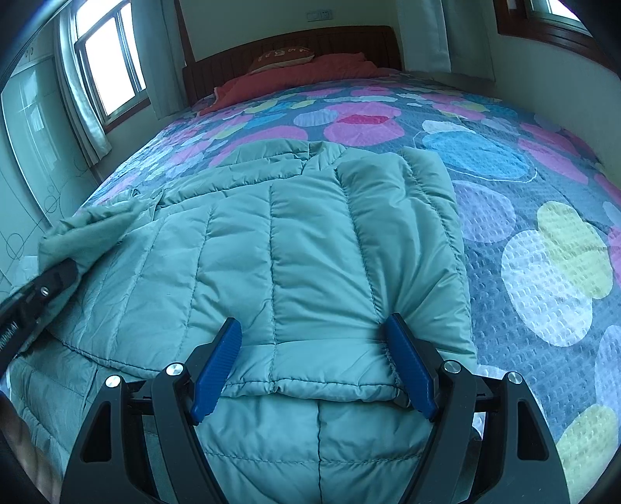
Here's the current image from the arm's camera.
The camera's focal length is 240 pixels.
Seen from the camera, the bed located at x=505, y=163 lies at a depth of 19.3 centimetres.
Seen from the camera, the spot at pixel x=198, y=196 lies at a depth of 21.0 centimetres.
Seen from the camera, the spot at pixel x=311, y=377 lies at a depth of 9.2 centimetres.
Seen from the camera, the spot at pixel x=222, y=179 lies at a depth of 21.7 centimetres.
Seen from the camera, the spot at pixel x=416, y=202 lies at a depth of 13.2 centimetres.
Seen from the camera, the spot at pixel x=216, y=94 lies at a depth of 111.5 centimetres.
